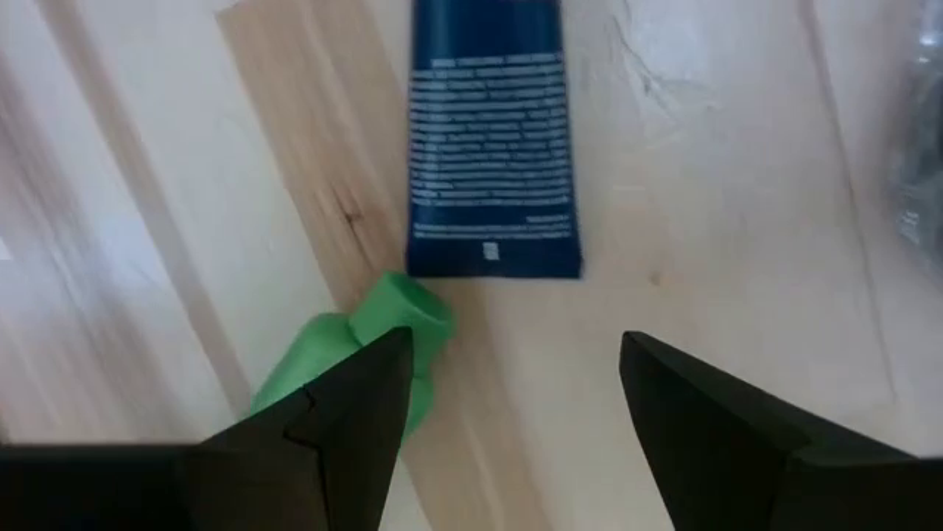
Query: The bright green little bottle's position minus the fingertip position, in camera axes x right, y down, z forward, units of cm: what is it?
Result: -4.9, 0.2, 0.6
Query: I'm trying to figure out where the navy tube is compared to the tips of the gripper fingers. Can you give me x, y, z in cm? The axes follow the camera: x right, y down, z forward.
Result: -0.6, -4.5, -0.4
